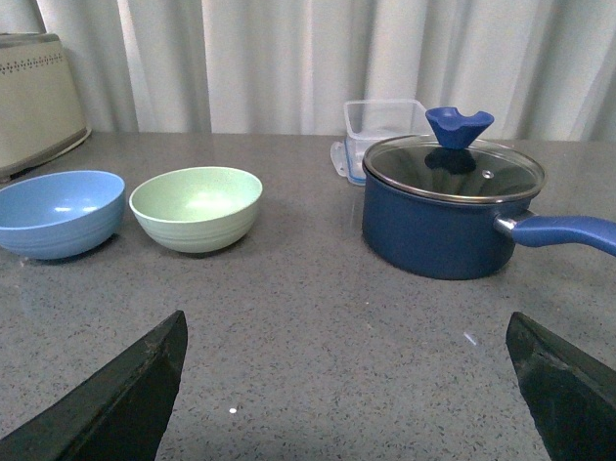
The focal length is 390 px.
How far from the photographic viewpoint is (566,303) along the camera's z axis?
0.34 m

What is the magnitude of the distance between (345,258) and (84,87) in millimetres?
655

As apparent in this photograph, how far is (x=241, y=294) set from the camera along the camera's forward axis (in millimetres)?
347

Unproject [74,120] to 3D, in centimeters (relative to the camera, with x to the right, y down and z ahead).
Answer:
(-42.1, -19.9, 69.8)

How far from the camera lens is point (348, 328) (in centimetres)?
31.1

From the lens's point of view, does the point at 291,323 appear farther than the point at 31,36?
No

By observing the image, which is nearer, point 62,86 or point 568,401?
point 568,401

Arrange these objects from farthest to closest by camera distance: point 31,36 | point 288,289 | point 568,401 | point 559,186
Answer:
point 31,36 > point 559,186 > point 288,289 > point 568,401

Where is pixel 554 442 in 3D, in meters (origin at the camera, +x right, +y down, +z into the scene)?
(0.054, 0.046, 0.083)

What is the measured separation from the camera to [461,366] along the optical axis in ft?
0.91

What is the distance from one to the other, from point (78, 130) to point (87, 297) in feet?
1.63

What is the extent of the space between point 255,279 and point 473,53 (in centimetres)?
59.0

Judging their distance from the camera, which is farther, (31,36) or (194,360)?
(31,36)

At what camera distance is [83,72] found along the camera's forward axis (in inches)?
28.61

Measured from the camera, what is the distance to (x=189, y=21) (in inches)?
27.45

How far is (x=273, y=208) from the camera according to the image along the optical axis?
0.49 m

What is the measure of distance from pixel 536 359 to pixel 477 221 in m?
0.26

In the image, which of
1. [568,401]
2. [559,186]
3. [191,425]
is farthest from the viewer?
[559,186]

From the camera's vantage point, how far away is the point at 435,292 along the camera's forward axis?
35.1 centimetres

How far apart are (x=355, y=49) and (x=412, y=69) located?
10.8 cm

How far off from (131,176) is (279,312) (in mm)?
388

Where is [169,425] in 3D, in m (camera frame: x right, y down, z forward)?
(-0.086, 0.121, 0.238)

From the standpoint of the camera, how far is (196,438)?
9.11 inches
